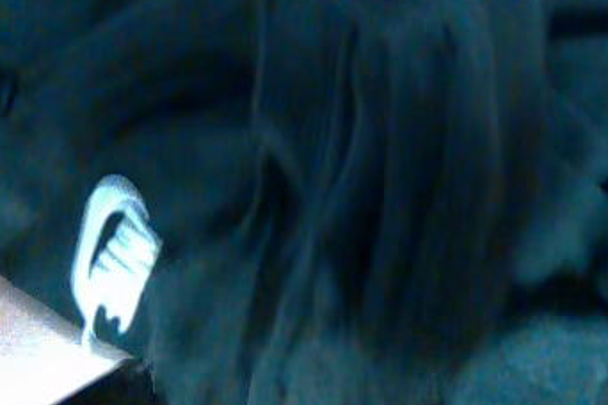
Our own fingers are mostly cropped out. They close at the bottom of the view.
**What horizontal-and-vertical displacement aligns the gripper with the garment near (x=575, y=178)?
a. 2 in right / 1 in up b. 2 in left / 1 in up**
a

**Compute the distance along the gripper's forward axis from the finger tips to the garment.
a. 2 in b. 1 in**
a

